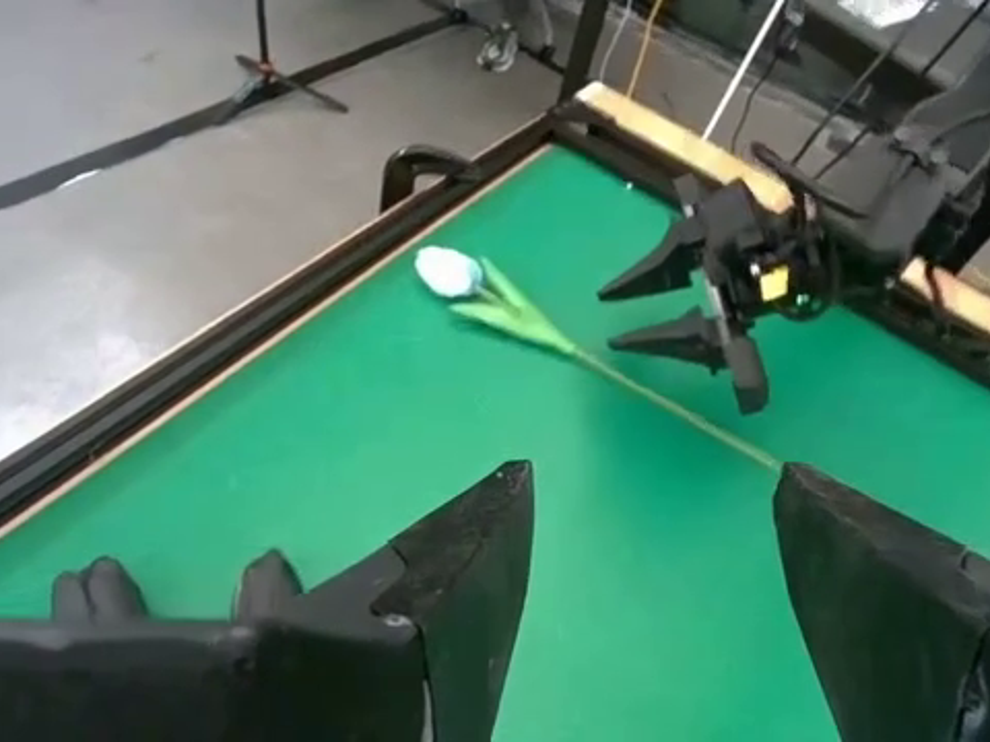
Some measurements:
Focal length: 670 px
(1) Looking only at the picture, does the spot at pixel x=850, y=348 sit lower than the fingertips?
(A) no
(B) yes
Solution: (A) no
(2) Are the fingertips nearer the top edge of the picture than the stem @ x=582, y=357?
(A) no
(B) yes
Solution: (A) no
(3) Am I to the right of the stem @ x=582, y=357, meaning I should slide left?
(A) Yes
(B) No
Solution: (A) Yes
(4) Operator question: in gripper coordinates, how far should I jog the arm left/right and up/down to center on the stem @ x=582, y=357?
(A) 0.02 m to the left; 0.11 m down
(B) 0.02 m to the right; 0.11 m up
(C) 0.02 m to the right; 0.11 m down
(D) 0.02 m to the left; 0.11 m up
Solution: (A) 0.02 m to the left; 0.11 m down
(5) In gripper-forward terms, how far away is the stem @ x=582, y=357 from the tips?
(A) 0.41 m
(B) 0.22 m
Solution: (A) 0.41 m
